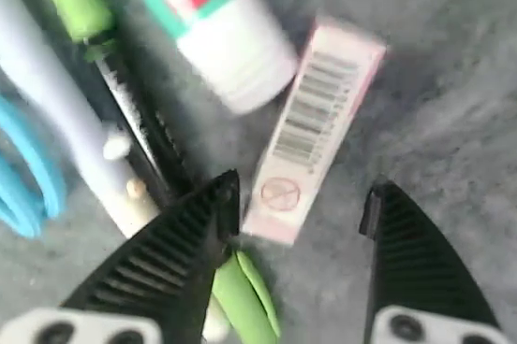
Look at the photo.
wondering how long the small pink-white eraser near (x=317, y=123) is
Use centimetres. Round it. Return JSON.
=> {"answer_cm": 6}
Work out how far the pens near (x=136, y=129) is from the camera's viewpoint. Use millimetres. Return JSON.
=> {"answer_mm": 110}
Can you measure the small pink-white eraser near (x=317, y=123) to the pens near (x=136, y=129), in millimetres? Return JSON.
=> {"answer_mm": 47}
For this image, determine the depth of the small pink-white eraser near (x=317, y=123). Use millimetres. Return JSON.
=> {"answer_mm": 100}
